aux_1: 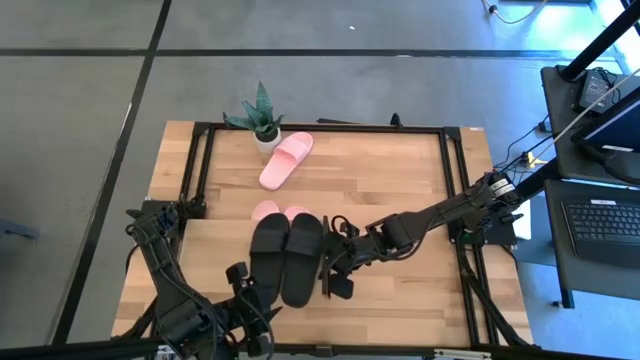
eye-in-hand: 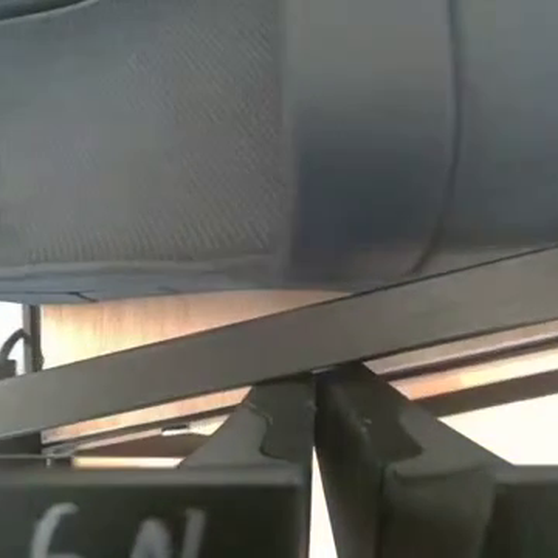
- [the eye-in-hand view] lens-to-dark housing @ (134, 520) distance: 1.4 inches
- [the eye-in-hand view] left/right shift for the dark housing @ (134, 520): 0.8 inches left
